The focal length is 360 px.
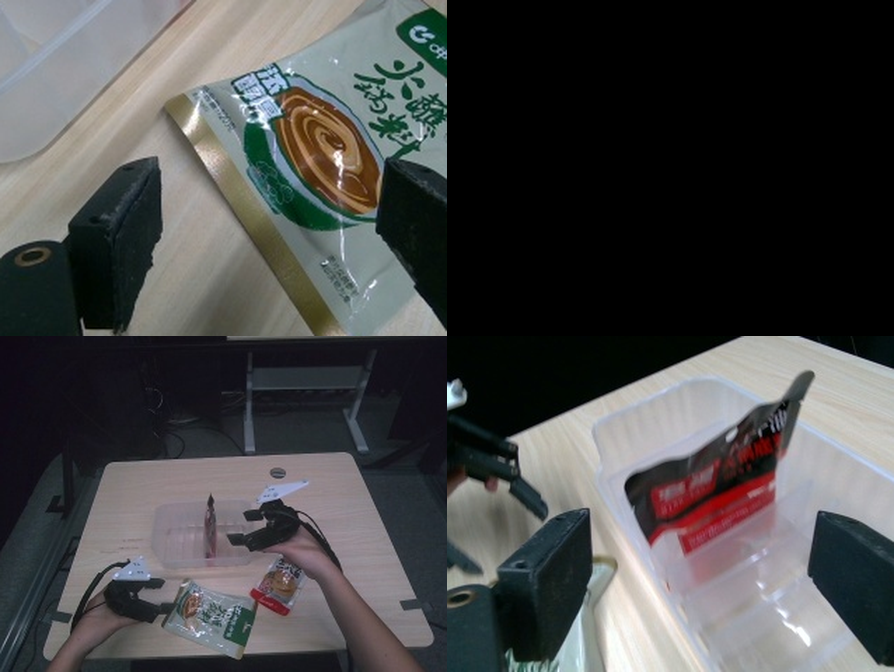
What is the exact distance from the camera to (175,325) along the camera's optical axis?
13.1cm

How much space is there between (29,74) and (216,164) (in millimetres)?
73

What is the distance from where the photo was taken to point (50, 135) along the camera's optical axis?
0.483 ft

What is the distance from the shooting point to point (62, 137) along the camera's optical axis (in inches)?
6.24

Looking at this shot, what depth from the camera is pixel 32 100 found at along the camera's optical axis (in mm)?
121

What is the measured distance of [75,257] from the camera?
6.9 centimetres

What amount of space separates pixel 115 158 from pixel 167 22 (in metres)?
0.07

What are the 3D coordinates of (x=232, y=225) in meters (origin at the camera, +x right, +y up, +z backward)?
(0.004, -0.023, -0.147)

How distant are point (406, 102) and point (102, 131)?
144 millimetres

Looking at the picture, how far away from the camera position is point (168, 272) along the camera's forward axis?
0.14 meters

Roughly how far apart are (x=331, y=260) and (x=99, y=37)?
11.9 centimetres

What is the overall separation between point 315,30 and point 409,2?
6.1cm

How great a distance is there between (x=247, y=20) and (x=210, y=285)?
14.0 cm

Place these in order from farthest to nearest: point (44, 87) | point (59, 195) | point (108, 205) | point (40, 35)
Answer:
point (40, 35) > point (59, 195) > point (44, 87) > point (108, 205)

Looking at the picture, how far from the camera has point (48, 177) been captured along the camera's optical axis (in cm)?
15.0

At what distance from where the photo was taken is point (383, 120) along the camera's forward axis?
0.16 metres

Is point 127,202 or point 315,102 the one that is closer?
point 127,202

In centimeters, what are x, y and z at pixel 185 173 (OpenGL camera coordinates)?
(-1.6, -0.2, -15.6)

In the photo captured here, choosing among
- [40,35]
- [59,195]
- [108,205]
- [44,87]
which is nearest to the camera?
[108,205]

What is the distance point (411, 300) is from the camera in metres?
0.14

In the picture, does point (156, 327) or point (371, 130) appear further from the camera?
point (371, 130)

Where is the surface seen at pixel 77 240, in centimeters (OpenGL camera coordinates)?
(-2.7, -1.3, -6.8)

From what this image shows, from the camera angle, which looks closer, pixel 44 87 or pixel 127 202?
pixel 127 202
